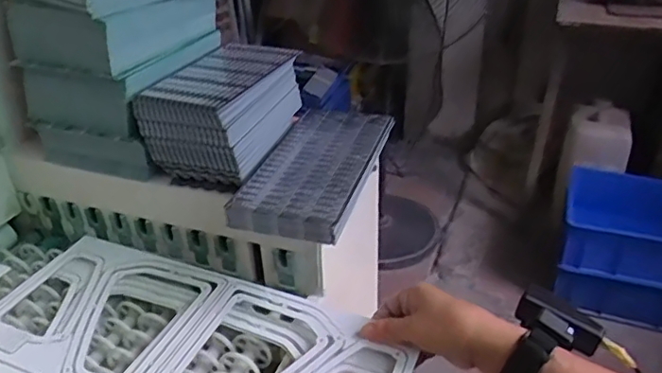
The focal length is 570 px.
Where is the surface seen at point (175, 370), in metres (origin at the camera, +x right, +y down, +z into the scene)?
(-0.137, 0.163, 0.506)

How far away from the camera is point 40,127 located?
64.9 centimetres

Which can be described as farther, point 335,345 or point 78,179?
point 78,179

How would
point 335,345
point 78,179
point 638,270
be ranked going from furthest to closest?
point 638,270 → point 78,179 → point 335,345

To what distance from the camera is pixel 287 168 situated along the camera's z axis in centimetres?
59.0

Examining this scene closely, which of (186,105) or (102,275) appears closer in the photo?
(186,105)

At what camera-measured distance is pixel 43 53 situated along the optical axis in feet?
1.948

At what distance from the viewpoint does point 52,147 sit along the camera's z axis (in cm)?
66.1

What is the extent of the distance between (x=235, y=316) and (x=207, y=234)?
105 millimetres

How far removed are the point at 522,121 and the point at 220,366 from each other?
2304 millimetres

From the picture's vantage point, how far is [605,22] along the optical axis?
180.2 cm

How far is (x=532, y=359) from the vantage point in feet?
1.508

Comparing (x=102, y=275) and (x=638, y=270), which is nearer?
(x=102, y=275)

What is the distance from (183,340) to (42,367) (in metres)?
0.126

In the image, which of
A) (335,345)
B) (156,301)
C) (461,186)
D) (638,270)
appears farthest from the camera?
(461,186)

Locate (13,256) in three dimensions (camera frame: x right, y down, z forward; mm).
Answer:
(-379, 83, 684)

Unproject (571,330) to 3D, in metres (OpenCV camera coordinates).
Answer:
(0.200, 0.120, 0.476)

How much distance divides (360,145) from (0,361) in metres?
0.408

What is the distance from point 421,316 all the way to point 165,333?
24.0 centimetres

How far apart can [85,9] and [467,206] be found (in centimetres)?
218.0

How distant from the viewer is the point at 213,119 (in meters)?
0.545

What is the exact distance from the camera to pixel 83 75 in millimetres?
587

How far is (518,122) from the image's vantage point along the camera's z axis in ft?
8.501
